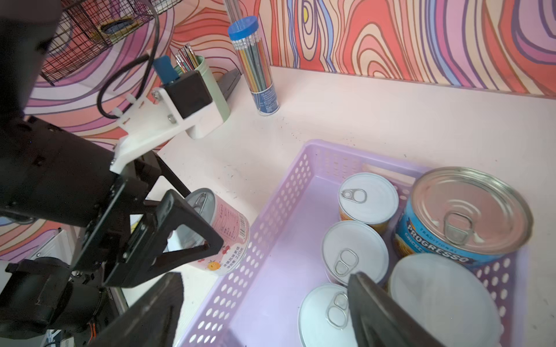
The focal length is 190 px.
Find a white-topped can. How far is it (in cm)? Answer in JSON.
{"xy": [367, 194], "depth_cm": 27.6}
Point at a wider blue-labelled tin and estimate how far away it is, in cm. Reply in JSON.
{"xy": [466, 219], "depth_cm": 18.4}
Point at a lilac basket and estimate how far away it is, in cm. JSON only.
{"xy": [248, 311], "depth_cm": 29.0}
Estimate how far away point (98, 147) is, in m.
0.148
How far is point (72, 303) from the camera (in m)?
0.318
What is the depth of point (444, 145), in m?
0.353
